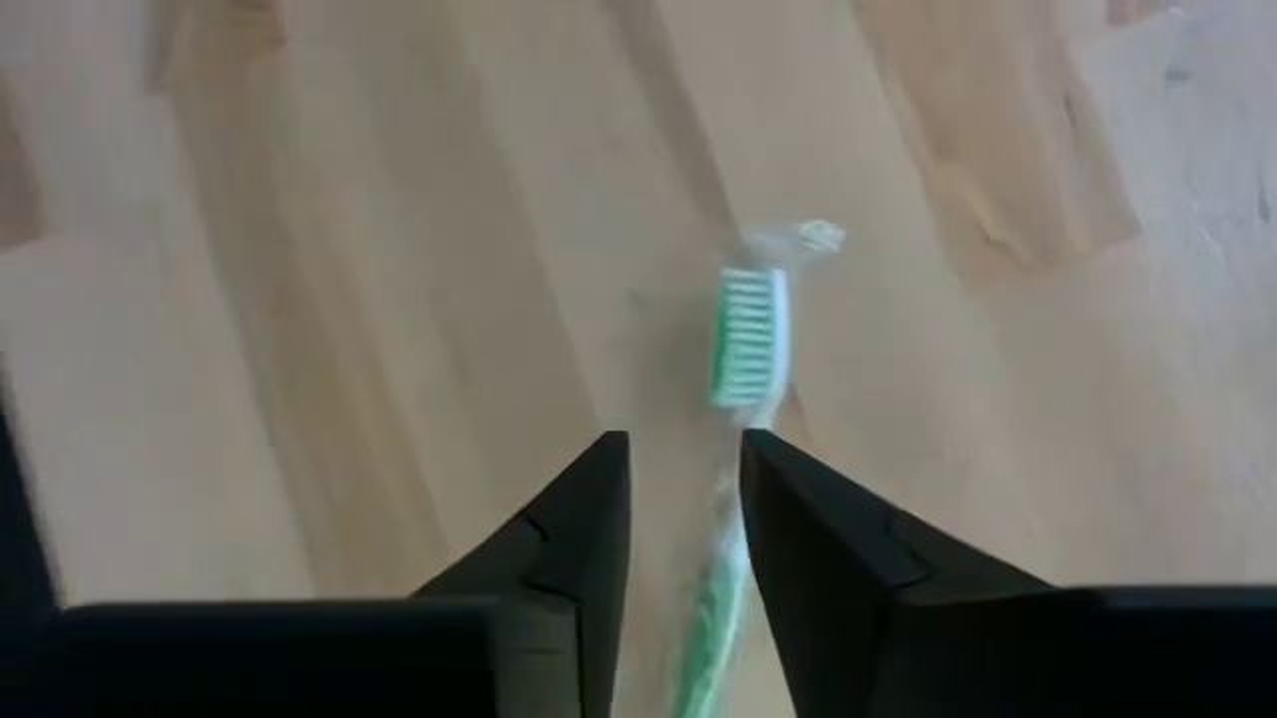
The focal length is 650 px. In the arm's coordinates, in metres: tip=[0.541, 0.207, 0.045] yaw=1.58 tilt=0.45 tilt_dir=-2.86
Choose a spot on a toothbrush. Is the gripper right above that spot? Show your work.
Toothbrush: at (751, 342)
Where the gripper would land: (704, 445)
Gap right in the image ≈ 0.010 m
Gap up in the image ≈ 0.023 m
Image right, in the arm's axes = (cos(yaw), sin(yaw)) = (cos(1.58), sin(1.58)) = (-0.009, 1.000)
Image up, in the arm's axes = (-sin(yaw), cos(yaw)) = (-1.000, -0.009)
Move = gap right × image right + gap up × image up = 0.010 × (-0.009, 1.000) + 0.023 × (-1.000, -0.009) = (-0.023, 0.010) m
Goal = tip + move = (0.541, 0.207) + (-0.023, 0.010) = (0.518, 0.217) m
Distance to move = √((-0.023)² + 0.010²) = 0.025 m
Lined up (within 0.02 m)? 0.025 ≥ 0.02, so no
